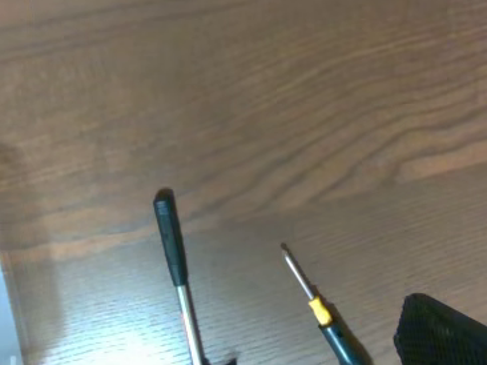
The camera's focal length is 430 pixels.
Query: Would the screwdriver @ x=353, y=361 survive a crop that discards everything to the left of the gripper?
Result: yes
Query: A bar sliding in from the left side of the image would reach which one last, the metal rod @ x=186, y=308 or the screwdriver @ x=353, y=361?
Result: the screwdriver
